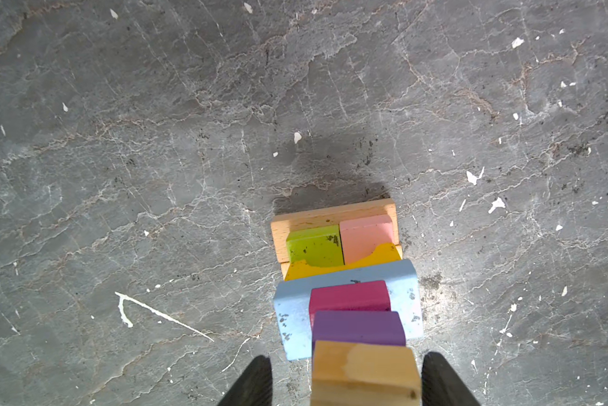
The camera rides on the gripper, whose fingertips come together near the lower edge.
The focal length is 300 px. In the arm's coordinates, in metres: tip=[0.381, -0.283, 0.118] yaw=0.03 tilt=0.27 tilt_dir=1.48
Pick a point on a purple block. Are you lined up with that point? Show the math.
Purple block: at (340, 326)
Going straight down, the gripper lands at: (345, 376)
Offset right in the image ≈ -0.001 m
Offset up in the image ≈ 0.010 m
Image right, in the arm's axes = (cos(yaw), sin(yaw)) = (cos(0.03), sin(0.03)) = (1.000, 0.030)
Image up, in the arm's axes = (-sin(yaw), cos(yaw)) = (-0.030, 1.000)
Move = offset right · image right + offset up · image up = -0.001 · (1.000, 0.030) + 0.010 · (-0.030, 1.000) = (-0.001, 0.010) m
Goal = tip + move = (0.381, -0.283) + (-0.001, 0.010) = (0.380, -0.273) m
Length of the move = √((-0.001)² + 0.010²) = 0.010 m
Lined up (within 0.02 m)? 0.010 < 0.02, so yes
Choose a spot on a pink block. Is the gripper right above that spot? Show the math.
Pink block: at (364, 232)
Going straight down, the gripper lands at: (345, 376)
Offset right in the image ≈ 0.014 m
Offset up in the image ≈ 0.022 m
Image right, in the arm's axes = (cos(yaw), sin(yaw)) = (cos(0.03), sin(0.03)) = (1.000, 0.030)
Image up, in the arm's axes = (-sin(yaw), cos(yaw)) = (-0.030, 1.000)
Move = offset right · image right + offset up · image up = 0.014 · (1.000, 0.030) + 0.022 · (-0.030, 1.000) = (0.013, 0.022) m
Goal = tip + move = (0.381, -0.283) + (0.013, 0.022) = (0.394, -0.261) m
Length of the move = √(0.013² + 0.022²) = 0.026 m
Lined up (within 0.02 m)? 0.026 ≥ 0.02, so no
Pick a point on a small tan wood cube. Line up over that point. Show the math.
Small tan wood cube: at (364, 400)
Going straight down, the gripper lands at: (345, 376)
Offset right in the image ≈ 0.005 m
Offset up in the image ≈ 0.003 m
Image right, in the arm's axes = (cos(yaw), sin(yaw)) = (cos(0.03), sin(0.03)) = (1.000, 0.030)
Image up, in the arm's axes = (-sin(yaw), cos(yaw)) = (-0.030, 1.000)
Move = offset right · image right + offset up · image up = 0.005 · (1.000, 0.030) + 0.003 · (-0.030, 1.000) = (0.005, 0.003) m
Goal = tip + move = (0.381, -0.283) + (0.005, 0.003) = (0.386, -0.280) m
Length of the move = √(0.005² + 0.003²) = 0.006 m
Lined up before moving (within 0.02 m)? 0.006 < 0.02, so yes
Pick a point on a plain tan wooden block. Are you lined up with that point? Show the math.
Plain tan wooden block: at (287, 223)
Going straight down, the gripper lands at: (345, 376)
Offset right in the image ≈ -0.030 m
Offset up in the image ≈ 0.023 m
Image right, in the arm's axes = (cos(yaw), sin(yaw)) = (cos(0.03), sin(0.03)) = (1.000, 0.030)
Image up, in the arm's axes = (-sin(yaw), cos(yaw)) = (-0.030, 1.000)
Move = offset right · image right + offset up · image up = -0.030 · (1.000, 0.030) + 0.023 · (-0.030, 1.000) = (-0.031, 0.022) m
Goal = tip + move = (0.381, -0.283) + (-0.031, 0.022) = (0.350, -0.261) m
Length of the move = √((-0.031)² + 0.022²) = 0.038 m
Lined up (within 0.02 m)? 0.038 ≥ 0.02, so no
